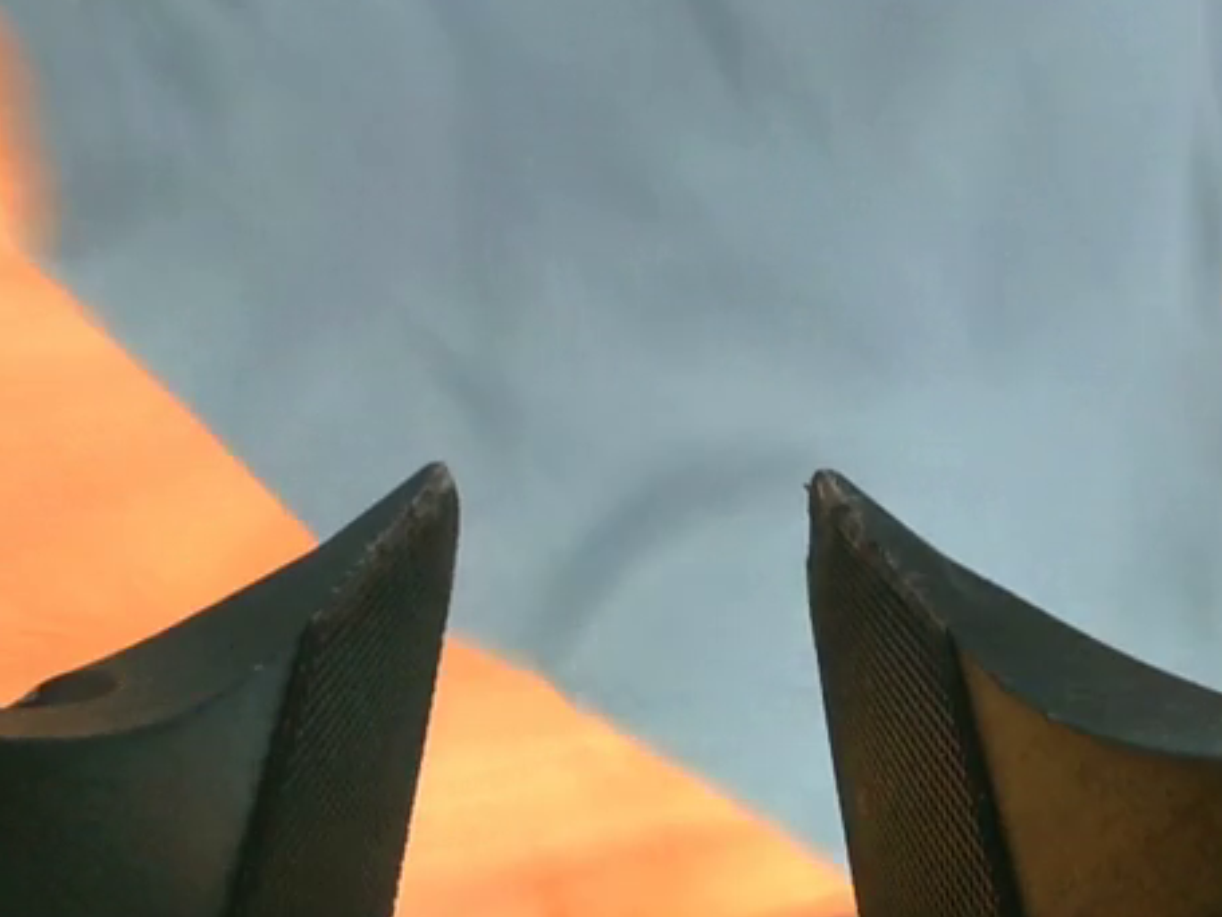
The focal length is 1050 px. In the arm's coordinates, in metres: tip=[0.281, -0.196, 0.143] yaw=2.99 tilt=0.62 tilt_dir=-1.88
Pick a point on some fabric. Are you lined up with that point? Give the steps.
Fabric: pixel (639, 113)
Spot straight below the gripper: (577, 308)
Offset right in the picture ≈ 0.016 m
Offset up in the picture ≈ 0.050 m
Picture right, in the arm's axes = (cos(yaw), sin(yaw)) = (cos(2.99), sin(2.99)) = (-0.989, 0.151)
Picture up, in the arm's axes = (-sin(yaw), cos(yaw)) = (-0.151, -0.989)
Move = offset right * picture right + offset up * picture up = 0.016 * (-0.989, 0.151) + 0.050 * (-0.151, -0.989) = (-0.023, -0.047) m
Goal = tip + move = (0.281, -0.196) + (-0.023, -0.047) = (0.258, -0.243) m
Length of the move = sqrt((-0.023)^2 + (-0.047)^2) = 0.052 m
Lined up (within 0.02 m)? 0.052 >= 0.02, so no
